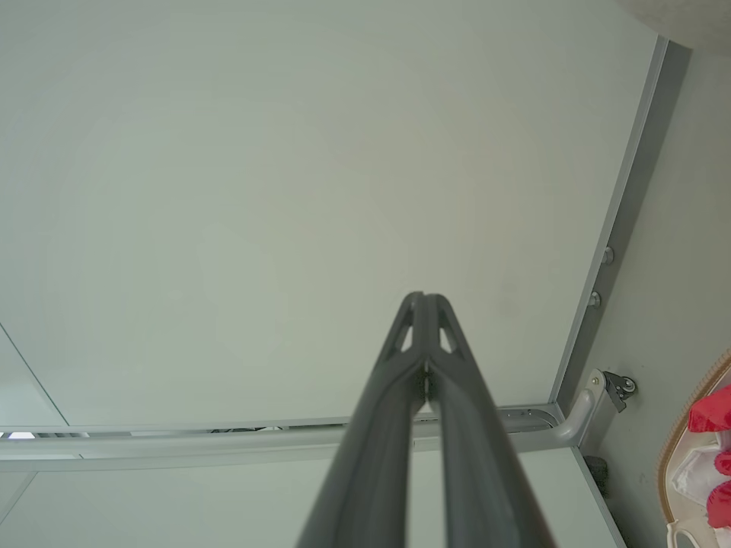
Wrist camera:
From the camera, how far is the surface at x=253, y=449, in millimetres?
Its depth is about 822 millimetres.
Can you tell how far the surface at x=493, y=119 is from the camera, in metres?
Depth: 0.568 metres.
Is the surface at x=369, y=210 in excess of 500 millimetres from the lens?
Yes.
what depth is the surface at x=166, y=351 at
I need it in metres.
Its depth is about 0.795 metres.
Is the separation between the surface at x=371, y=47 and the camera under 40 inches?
Yes.
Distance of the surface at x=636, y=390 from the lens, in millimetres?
That's 669 millimetres.
